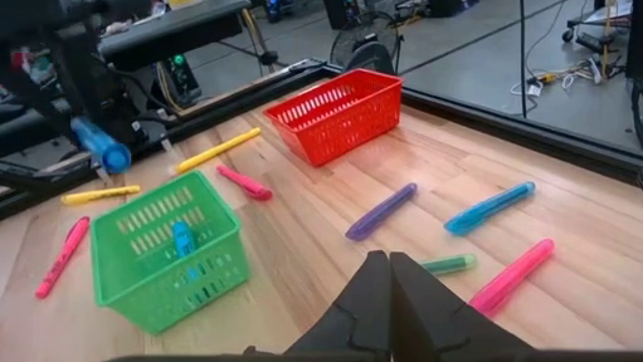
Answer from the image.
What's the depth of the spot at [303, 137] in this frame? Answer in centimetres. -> 46.3
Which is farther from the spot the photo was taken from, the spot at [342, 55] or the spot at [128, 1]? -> spot at [342, 55]
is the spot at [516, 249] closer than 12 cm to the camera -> no
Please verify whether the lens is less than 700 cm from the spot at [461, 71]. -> yes
